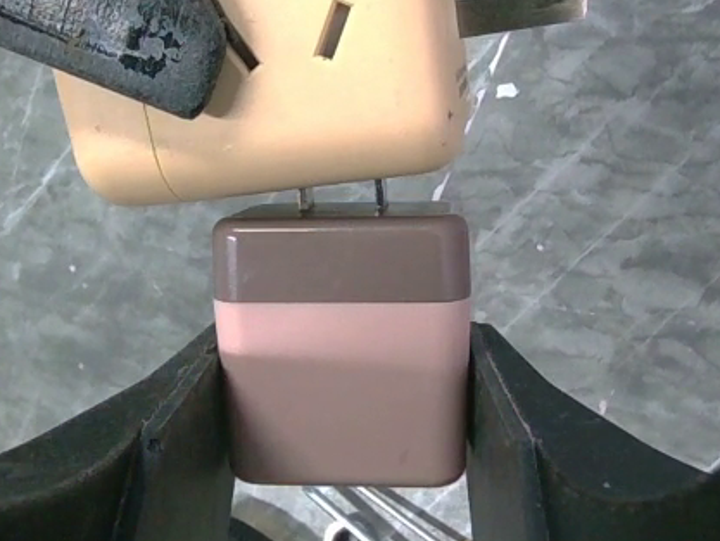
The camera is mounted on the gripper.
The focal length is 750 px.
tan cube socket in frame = 1
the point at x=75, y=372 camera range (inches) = 13.3
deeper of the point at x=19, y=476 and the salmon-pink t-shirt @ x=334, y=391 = not in frame
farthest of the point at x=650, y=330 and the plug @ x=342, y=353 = point at x=650, y=330
